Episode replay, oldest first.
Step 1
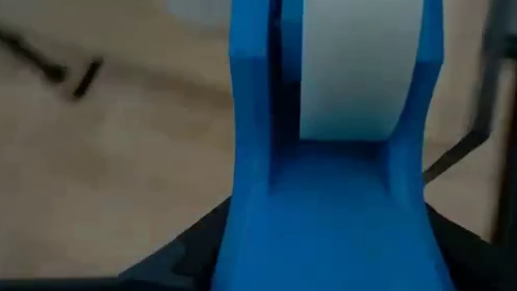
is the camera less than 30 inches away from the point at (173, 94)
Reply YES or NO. YES
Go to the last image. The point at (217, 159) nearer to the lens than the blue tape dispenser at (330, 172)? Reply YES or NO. NO
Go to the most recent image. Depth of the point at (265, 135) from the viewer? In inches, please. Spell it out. Three inches
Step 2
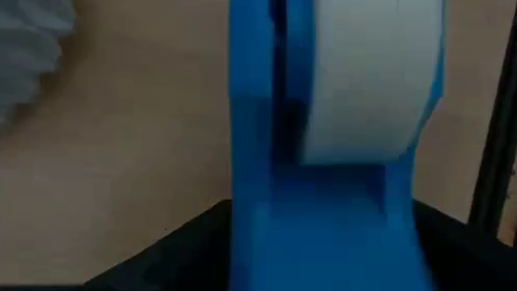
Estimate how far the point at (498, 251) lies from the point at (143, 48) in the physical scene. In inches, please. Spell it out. Eight inches
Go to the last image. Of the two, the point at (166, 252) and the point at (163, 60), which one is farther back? The point at (163, 60)
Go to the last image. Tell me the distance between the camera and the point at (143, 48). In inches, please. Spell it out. Eight inches
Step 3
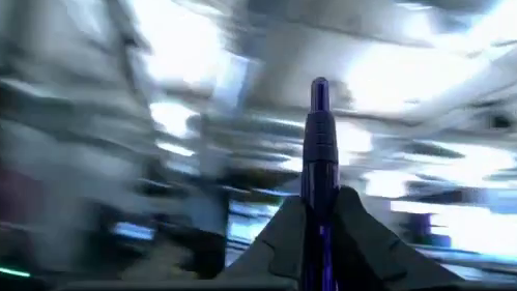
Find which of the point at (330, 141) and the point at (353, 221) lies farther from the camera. The point at (330, 141)
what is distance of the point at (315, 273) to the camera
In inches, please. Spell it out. Three inches
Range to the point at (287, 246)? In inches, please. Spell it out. Three inches
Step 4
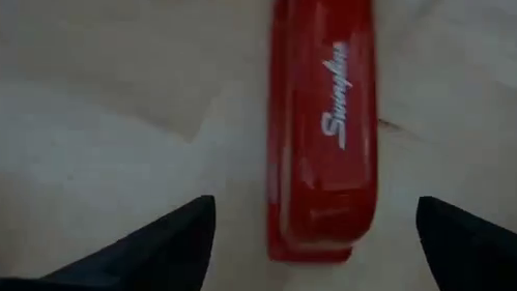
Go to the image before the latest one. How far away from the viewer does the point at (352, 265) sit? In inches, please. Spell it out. Three inches
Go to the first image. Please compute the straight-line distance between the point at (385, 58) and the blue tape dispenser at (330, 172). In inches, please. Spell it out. One inch
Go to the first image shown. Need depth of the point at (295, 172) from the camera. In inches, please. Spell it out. Three inches
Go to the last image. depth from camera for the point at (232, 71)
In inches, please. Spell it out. Six inches
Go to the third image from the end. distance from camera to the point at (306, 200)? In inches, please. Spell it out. Three inches
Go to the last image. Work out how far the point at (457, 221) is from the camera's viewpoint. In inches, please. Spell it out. Three inches
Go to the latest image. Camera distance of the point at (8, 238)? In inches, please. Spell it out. Five inches
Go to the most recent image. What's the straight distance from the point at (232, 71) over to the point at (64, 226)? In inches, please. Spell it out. Four inches
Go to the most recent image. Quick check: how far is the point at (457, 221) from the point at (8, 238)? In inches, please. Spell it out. Six inches
